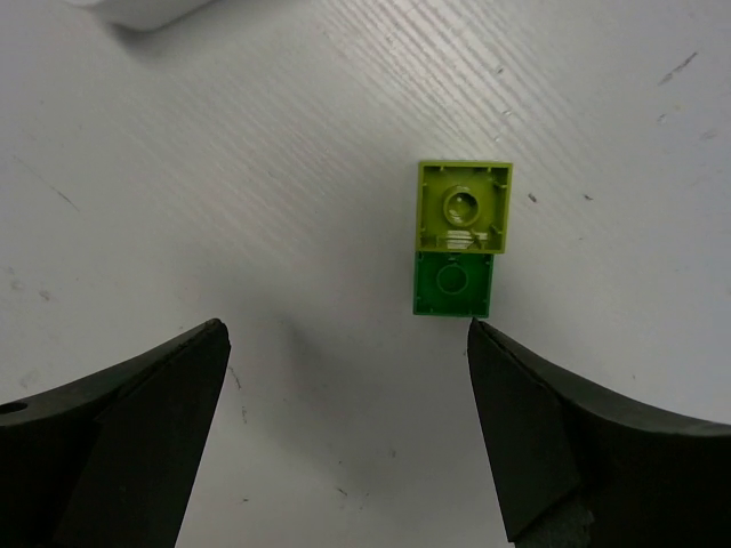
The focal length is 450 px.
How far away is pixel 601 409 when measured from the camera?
0.077 meters

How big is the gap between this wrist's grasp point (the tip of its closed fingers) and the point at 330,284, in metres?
0.057

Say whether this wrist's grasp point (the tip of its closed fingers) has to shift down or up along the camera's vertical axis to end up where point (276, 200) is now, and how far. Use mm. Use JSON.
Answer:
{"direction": "up", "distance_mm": 52}

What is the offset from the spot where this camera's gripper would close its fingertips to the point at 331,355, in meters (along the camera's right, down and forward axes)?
(-0.010, 0.019, 0.064)

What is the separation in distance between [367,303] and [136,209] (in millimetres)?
114

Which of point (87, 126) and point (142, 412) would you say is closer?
point (142, 412)

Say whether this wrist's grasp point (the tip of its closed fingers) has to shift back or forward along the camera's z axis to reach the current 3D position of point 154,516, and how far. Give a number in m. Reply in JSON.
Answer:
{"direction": "back", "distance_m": 0.049}

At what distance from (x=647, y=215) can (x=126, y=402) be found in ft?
0.636

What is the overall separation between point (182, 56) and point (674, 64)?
192 millimetres

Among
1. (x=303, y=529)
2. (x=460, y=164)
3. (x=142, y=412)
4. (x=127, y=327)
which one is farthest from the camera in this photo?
(x=303, y=529)

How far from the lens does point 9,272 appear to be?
0.220m

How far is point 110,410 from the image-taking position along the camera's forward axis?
0.082 metres

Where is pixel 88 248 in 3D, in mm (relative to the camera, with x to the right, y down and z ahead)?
(-132, -16, 211)

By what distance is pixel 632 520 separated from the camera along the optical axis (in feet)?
0.205

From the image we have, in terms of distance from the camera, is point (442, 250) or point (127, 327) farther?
point (127, 327)

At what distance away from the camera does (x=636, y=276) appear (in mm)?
188

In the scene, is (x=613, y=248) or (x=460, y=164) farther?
(x=613, y=248)

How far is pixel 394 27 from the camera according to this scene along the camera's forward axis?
17.1cm

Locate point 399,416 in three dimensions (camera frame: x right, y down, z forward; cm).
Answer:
(1.6, 6.6, 21.9)

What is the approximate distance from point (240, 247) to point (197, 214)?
0.080 ft

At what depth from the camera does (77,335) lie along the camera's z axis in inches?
8.89

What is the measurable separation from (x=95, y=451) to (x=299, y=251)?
132mm

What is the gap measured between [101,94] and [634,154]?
0.731ft

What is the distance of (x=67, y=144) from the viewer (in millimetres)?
198

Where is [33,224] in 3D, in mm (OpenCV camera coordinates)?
(-158, -27, 211)

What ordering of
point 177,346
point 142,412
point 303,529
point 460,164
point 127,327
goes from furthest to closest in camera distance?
point 303,529, point 127,327, point 460,164, point 177,346, point 142,412

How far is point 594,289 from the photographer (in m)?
0.192
